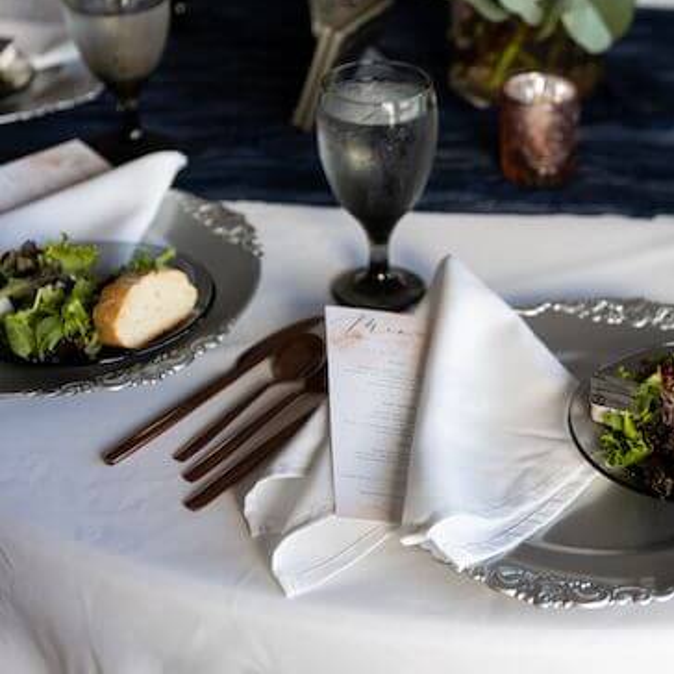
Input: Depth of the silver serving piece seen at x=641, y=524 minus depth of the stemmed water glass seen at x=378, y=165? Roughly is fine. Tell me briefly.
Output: Roughly -21 centimeters.
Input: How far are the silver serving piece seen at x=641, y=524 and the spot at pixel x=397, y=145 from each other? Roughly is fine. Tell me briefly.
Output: About 38 centimeters.
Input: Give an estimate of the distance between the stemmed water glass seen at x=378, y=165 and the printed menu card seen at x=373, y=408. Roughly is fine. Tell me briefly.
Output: Straight line: 22 centimeters.
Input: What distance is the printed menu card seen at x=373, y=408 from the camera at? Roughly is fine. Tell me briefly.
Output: The depth is 147 centimeters.
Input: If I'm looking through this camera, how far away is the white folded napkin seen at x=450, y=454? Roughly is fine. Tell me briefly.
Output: Approximately 140 centimeters.
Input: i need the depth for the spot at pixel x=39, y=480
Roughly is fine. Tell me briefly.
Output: It's about 143 centimeters away.
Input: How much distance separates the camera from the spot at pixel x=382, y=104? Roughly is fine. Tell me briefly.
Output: The depth is 158 centimeters.
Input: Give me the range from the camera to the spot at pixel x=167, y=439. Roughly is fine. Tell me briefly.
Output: Maybe 147 centimeters.
